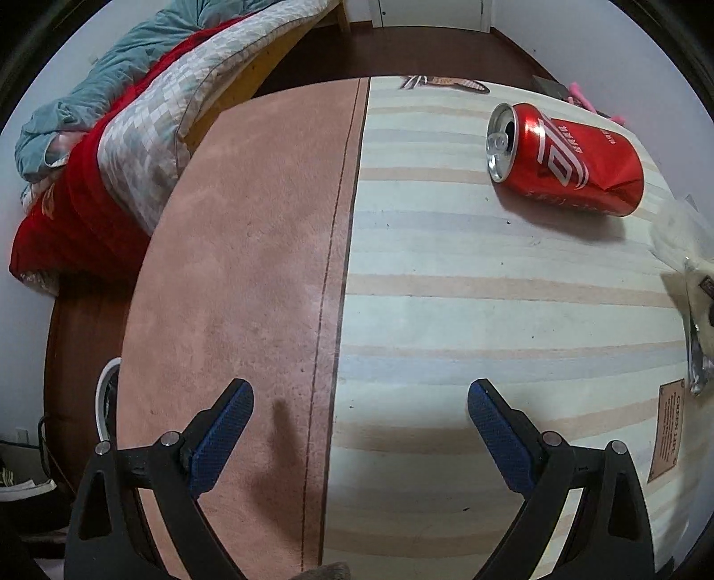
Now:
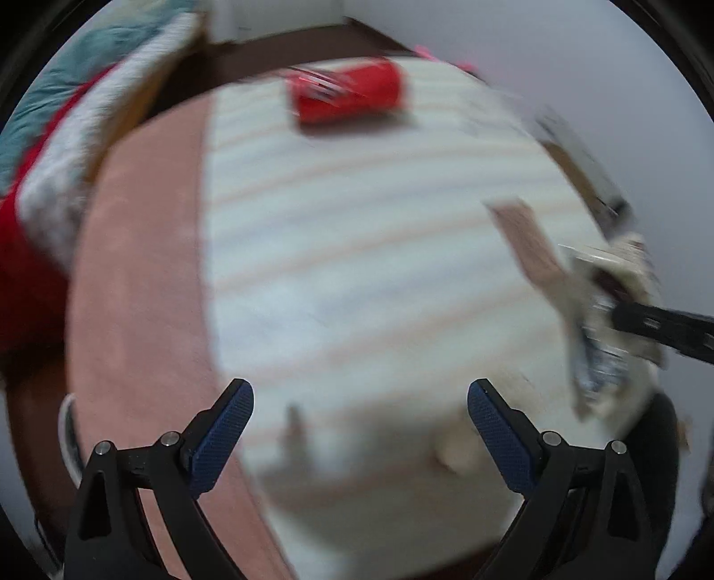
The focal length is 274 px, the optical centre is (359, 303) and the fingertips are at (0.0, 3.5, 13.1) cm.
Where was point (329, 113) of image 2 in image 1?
[552, 193]
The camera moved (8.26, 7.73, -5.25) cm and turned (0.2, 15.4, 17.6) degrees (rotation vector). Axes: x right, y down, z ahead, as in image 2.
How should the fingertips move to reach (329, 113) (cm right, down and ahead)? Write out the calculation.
Same point in image 1: (552, 193)
Lens distortion: too large to triangulate
Depth ≈ 20.4 cm
Right of the camera ≈ -2.8 cm
Down from the camera ≈ -17.1 cm
Offset = (right, down, depth) - fingertips = (-2.8, -17.1, 20.4) - (0.0, 3.5, 13.1) = (-2.8, -20.6, 7.3) cm
Between the fingers? no
